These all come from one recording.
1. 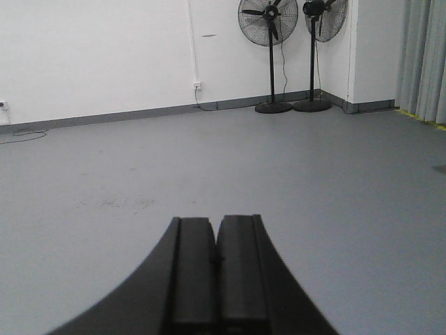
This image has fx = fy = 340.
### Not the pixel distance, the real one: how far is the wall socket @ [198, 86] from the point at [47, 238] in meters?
About 2.33 m

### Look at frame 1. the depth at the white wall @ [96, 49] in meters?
About 3.49 m

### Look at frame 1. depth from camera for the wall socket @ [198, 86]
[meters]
About 3.69 m

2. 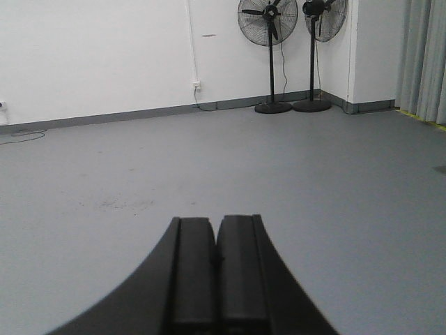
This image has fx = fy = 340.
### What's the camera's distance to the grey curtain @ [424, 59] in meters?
About 2.84 m

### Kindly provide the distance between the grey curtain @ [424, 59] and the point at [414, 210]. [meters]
About 1.69 m

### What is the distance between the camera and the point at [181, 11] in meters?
About 3.43 m

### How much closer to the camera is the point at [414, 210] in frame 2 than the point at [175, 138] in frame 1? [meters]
1.35 m

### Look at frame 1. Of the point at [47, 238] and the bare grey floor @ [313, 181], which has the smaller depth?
The point at [47, 238]

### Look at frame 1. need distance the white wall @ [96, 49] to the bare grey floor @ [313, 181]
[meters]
About 2.57 m

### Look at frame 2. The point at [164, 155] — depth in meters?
About 2.69 m

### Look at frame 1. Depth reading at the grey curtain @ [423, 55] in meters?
About 2.83 m

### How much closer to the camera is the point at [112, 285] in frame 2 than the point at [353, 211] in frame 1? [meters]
0.34 m

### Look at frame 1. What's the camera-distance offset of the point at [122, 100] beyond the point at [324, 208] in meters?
About 1.90 m

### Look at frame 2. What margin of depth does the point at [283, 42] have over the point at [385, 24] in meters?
About 0.63 m

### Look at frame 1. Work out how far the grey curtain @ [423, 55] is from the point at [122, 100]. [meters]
About 2.84 m

